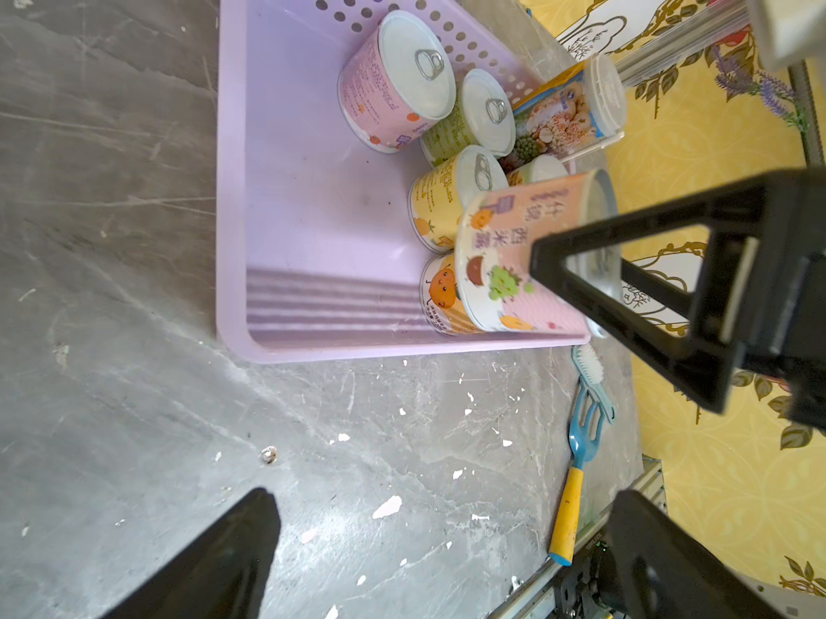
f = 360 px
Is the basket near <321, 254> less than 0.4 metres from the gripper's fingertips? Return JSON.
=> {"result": true}
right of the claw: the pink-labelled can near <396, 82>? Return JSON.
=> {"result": false}
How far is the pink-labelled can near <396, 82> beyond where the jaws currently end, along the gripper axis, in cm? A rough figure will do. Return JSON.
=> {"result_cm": 24}
